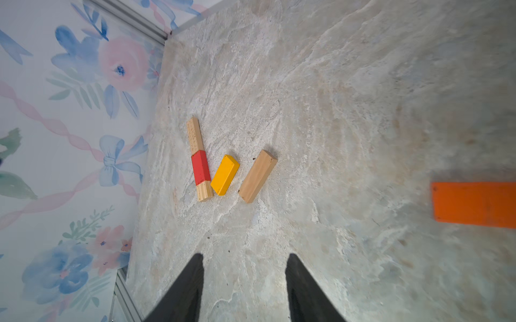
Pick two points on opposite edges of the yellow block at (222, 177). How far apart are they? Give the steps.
Real size ≈ 6.5 cm
Edges: (215, 192), (233, 157)
Size in pixels = sqrt((233 - 215)^2 + (192 - 157)^2) = 39 px
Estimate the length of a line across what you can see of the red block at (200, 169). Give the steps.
Real size ≈ 5.8 cm
Edges: (197, 151), (203, 181)
Size in pixels = sqrt((203 - 197)^2 + (181 - 151)^2) = 31 px
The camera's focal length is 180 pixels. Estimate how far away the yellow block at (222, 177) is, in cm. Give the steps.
Depth = focal length * real size / size in pixels = 180 * 6.5 / 39 = 30.0 cm
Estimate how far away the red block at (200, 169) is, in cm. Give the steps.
Depth = focal length * real size / size in pixels = 180 * 5.8 / 31 = 33.7 cm
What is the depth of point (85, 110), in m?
0.481
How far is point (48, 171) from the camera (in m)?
0.443
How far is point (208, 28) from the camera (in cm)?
41.3
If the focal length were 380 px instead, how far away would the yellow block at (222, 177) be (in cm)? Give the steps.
Depth = focal length * real size / size in pixels = 380 * 6.5 / 39 = 63.3 cm
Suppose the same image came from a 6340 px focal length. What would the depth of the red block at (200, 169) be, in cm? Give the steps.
Depth = focal length * real size / size in pixels = 6340 * 5.8 / 31 = 1186.2 cm
